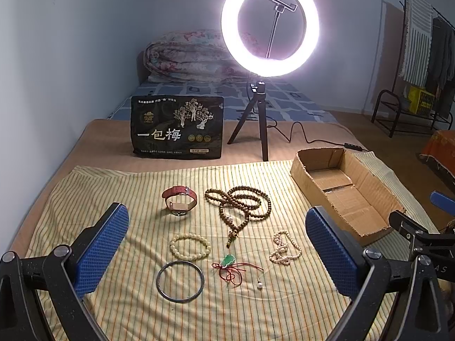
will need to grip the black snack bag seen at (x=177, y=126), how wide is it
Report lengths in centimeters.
16.0 centimeters
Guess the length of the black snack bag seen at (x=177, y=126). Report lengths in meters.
0.232 meters
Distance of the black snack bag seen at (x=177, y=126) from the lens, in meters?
0.536 meters
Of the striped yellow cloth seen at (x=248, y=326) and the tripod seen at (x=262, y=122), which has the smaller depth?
the striped yellow cloth
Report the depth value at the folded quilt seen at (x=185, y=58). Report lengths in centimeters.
118.8 centimeters
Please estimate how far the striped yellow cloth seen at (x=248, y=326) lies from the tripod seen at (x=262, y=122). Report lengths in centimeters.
45.7 centimeters
